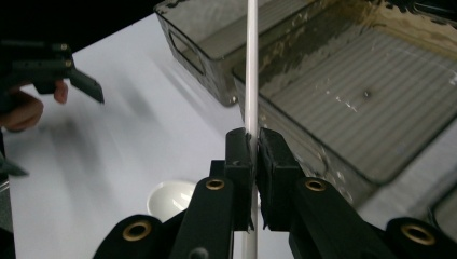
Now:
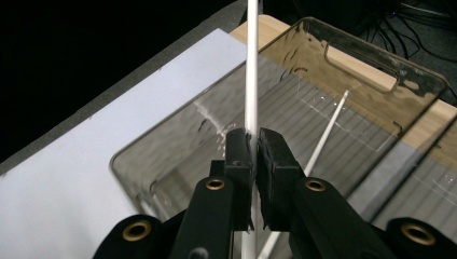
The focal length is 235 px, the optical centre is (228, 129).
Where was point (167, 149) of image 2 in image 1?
[190, 23]
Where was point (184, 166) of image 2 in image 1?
[200, 44]
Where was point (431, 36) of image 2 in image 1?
hidden
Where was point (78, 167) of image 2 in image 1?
[122, 50]
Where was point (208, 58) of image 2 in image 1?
out of view
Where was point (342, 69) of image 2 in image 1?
out of view
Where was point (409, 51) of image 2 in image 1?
hidden
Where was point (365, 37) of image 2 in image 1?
hidden
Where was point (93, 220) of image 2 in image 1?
[133, 74]
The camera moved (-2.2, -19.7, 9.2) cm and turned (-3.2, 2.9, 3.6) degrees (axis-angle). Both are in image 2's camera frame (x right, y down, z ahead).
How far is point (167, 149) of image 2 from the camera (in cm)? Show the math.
Same point in image 1: (190, 23)
Lens distortion: small
With the camera's turn undone = (190, 23) rotated by (3.2, -2.9, -3.6) degrees = (169, 9)
Parallax in y = 9 - 149 = -140 px
Pixels from centre = 9 - 129 = -120 px
Depth = (focal length * move down - pixels from centre * move ahead) / parallax = (235 * (-19.7) - (-120) * 9.2) / (-140) = (-4629.5 - (-1104)) / (-140) = -3525.5 / (-140) = 25.2 cm
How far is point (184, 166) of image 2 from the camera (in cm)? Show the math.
Same point in image 1: (200, 44)
Lens distortion: small
With the camera's turn undone = (200, 44) rotated by (3.2, -2.9, -3.6) degrees = (181, 30)
Parallax in y = 30 - 166 = -136 px
Pixels from centre = 30 - 129 = -99 px
Depth = (focal length * move down - pixels from centre * move ahead) / parallax = (235 * (-19.7) - (-99) * 9.2) / (-136) = (-4629.5 - (-910.8)) / (-136) = -3718.7 / (-136) = 27.3 cm
